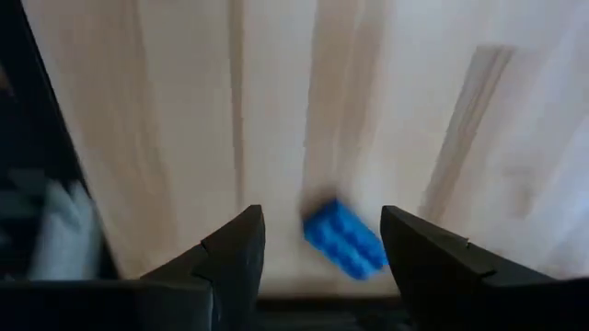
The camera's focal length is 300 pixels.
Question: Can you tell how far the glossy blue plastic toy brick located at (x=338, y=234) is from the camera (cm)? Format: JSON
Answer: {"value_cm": 21.7}

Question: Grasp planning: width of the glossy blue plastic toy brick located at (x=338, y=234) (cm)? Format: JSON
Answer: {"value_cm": 3.7}

